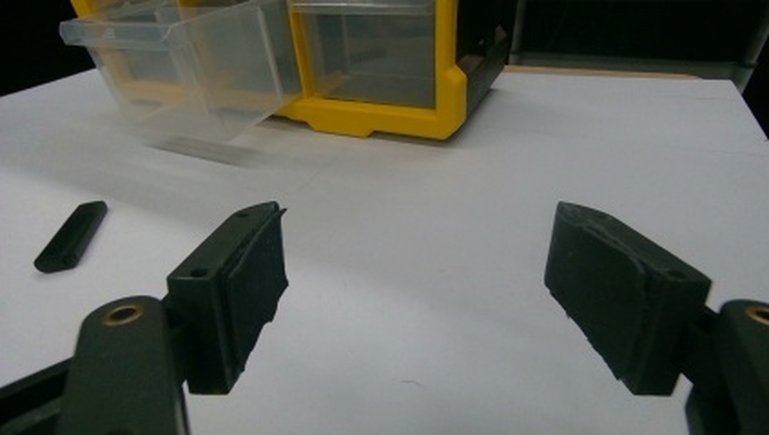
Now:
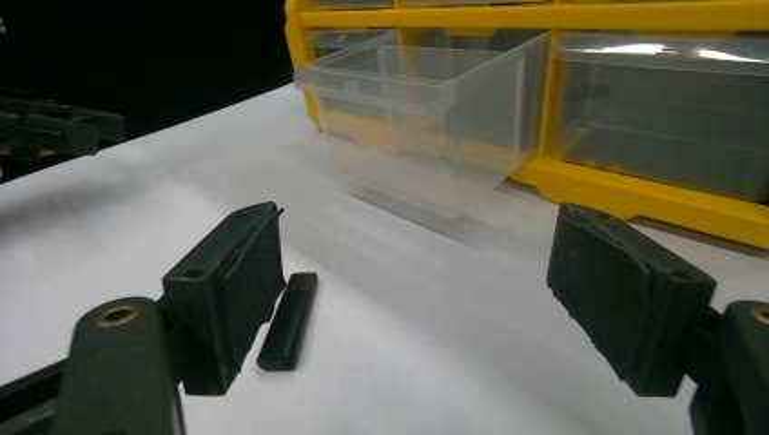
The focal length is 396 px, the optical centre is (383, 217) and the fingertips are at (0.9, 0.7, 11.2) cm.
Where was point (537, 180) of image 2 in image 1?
[306, 115]
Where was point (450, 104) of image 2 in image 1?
[185, 42]
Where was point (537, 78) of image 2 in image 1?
[284, 34]
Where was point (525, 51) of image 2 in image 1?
[260, 5]
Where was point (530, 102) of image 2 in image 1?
[282, 51]
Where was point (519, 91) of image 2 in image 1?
[266, 40]
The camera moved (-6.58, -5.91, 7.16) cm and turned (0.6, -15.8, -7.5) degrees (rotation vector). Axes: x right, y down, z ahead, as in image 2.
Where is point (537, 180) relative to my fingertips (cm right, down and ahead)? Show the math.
Match in image 1: (306, 115)
Lens distortion: small
Corrected for the turn = (306, 115) rotated by (-0.6, 15.8, 7.5) degrees = (429, 119)
Shift in x = 429 - 537 = -108 px
Pixels from centre = 429 - 383 = 46 px
Depth = (focal length * move right - pixels from centre * move ahead) / shift = (396 * (-6.58) - 46 * 7.16) / (-108) = (-2605.68 - 329.36) / (-108) = -2935.04 / (-108) = 27.2 cm
Right of the camera = (x - centre x) * depth / focal length = (537 - 383) * 27.2 / 396 = 10.6 cm
Down from the camera = (y - centre y) * depth / focal length = (180 - 217) * 27.2 / 396 = -2.5 cm
From the fingertips = (right, down, depth) - fingertips = (10.6, -2.5, 27.2) - (0.9, 0.7, 11.2) = (9.7, -3.2, 16.0) cm
Is that point where the fingertips would close? no
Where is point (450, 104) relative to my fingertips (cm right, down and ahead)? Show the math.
Match in image 1: (185, 42)
Lens distortion: small
Corrected for the turn = (185, 42) rotated by (-0.6, 15.8, 7.5) degrees = (329, 46)
Shift in x = 329 - 450 = -121 px
Pixels from centre = 329 - 383 = -54 px
Depth = (focal length * move right - pixels from centre * move ahead) / shift = (396 * (-6.58) - (-54) * 7.16) / (-121) = (-2605.68 - (-386.64)) / (-121) = -2219.04 / (-121) = 18.3 cm
Right of the camera = (x - centre x) * depth / focal length = (450 - 383) * 18.3 / 396 = 3.1 cm
Down from the camera = (y - centre y) * depth / focal length = (104 - 217) * 18.3 / 396 = -5.2 cm
From the fingertips = (right, down, depth) - fingertips = (3.1, -5.2, 18.3) - (0.9, 0.7, 11.2) = (2.2, -5.9, 7.1) cm
Is that point where the fingertips would close? no
